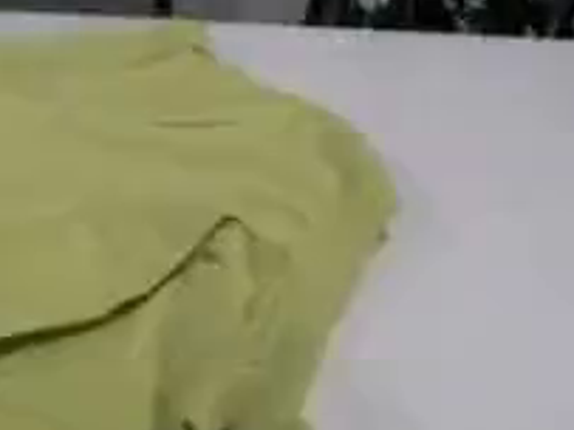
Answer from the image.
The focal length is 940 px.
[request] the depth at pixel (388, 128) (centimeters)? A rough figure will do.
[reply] 43 cm, roughly.
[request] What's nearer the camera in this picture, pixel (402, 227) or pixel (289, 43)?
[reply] The nearer one is pixel (402, 227).
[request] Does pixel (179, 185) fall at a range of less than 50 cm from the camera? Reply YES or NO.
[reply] YES
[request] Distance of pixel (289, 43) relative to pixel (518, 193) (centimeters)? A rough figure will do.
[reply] Around 19 cm.
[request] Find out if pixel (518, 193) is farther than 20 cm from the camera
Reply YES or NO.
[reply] YES
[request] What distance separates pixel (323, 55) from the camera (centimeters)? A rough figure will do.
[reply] Roughly 51 cm.
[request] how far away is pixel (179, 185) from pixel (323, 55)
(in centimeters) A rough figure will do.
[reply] It's about 18 cm.
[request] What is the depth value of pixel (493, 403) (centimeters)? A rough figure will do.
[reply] About 26 cm.
